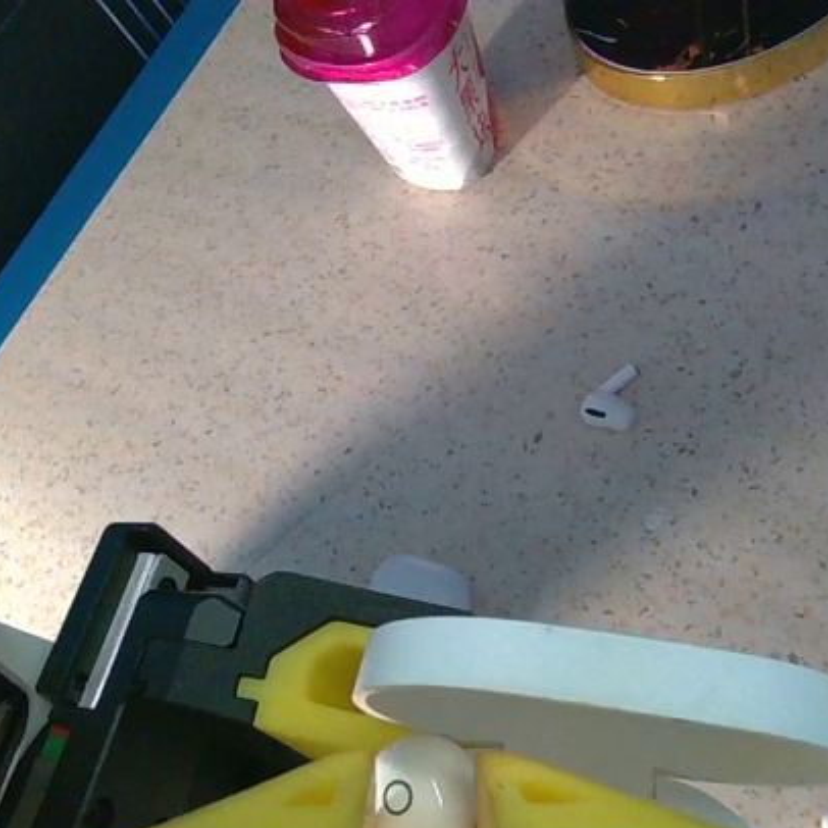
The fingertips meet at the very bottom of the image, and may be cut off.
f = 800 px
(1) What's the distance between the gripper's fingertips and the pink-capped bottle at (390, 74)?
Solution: Approximately 335 mm.
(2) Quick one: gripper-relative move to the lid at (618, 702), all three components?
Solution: Roughly 19 mm right, 19 mm up and 6 mm back.
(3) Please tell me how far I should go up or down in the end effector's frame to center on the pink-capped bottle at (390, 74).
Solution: In the end effector's frame, the vertical correction needed to align with the pink-capped bottle at (390, 74) is 85 mm up.
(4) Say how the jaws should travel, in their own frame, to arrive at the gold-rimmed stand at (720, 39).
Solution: Looks like 140 mm right, 101 mm up and 359 mm forward.
